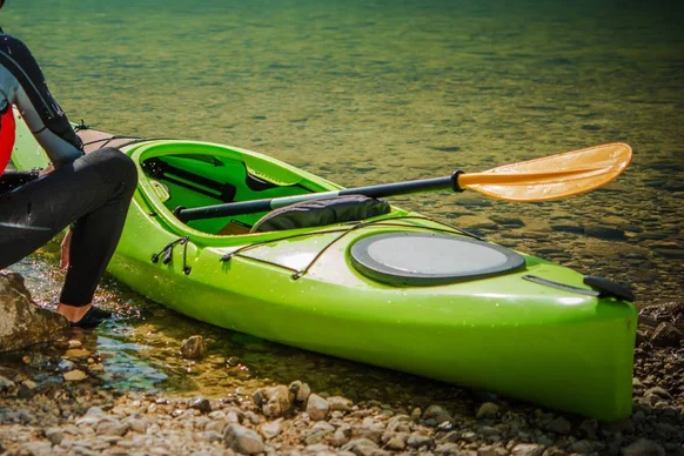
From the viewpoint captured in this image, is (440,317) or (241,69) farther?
(241,69)

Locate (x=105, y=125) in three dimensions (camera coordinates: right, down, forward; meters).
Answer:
(-1.56, -0.68, 7.38)

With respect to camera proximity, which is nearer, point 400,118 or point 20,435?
point 20,435

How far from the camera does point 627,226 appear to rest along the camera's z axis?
5.17 metres

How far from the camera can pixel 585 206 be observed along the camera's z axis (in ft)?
18.1

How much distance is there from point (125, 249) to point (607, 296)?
189cm

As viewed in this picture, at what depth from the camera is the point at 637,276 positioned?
4449 mm

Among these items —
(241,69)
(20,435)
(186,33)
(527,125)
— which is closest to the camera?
(20,435)

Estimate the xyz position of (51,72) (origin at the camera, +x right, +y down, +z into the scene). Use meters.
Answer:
(-2.44, -1.31, 9.39)

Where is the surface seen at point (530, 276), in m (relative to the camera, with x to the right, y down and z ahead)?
(0.55, 0.14, 3.27)

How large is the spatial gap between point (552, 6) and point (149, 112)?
9.36m

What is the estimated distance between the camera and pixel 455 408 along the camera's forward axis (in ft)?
10.6

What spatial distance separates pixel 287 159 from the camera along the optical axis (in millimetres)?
6564

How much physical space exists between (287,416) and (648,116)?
18.1 ft

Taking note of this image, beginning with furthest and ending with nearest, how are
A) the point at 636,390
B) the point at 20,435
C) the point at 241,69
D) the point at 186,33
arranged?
the point at 186,33 > the point at 241,69 > the point at 636,390 > the point at 20,435

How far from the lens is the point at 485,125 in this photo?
7.66 m

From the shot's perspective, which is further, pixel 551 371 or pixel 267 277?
pixel 267 277

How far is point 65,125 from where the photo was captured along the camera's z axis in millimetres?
3346

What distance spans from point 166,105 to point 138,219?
4.18m

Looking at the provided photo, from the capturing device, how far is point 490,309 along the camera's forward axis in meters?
3.14

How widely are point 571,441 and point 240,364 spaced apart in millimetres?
1108

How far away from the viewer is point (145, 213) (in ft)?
13.5

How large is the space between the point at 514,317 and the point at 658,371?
25.7 inches
